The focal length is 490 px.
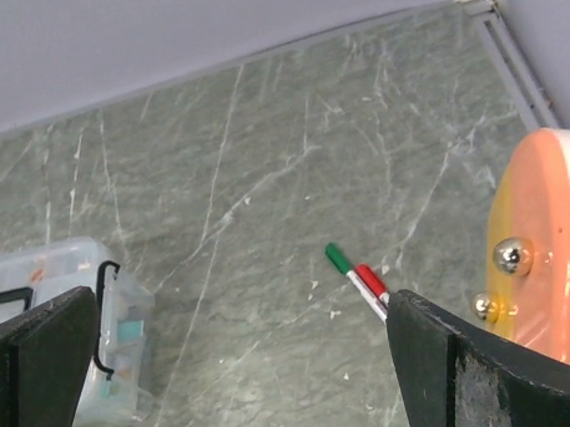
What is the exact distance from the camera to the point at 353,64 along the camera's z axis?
2.316 feet

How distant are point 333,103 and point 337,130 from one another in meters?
0.047

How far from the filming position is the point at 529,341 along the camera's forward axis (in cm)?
27.0

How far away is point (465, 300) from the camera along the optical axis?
1.625 feet

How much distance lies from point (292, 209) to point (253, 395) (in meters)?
0.223

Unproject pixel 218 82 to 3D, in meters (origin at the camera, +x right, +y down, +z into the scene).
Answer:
(-0.101, -0.198, 0.751)

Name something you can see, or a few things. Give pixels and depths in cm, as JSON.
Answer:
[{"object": "kit", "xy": [40, 286], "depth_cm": 46.1}]

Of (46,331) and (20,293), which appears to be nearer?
(46,331)

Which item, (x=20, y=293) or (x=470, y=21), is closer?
(x=20, y=293)

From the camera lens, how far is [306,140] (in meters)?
0.653

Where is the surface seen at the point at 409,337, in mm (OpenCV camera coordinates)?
(32, 32, 126)

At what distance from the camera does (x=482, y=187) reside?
558 mm

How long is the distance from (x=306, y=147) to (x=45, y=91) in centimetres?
44.9

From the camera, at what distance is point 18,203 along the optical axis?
0.721 meters

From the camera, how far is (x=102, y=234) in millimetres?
650

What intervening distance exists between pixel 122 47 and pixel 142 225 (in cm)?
28.8

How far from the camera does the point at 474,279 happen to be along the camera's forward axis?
1.654ft

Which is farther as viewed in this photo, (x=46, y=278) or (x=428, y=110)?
(x=428, y=110)
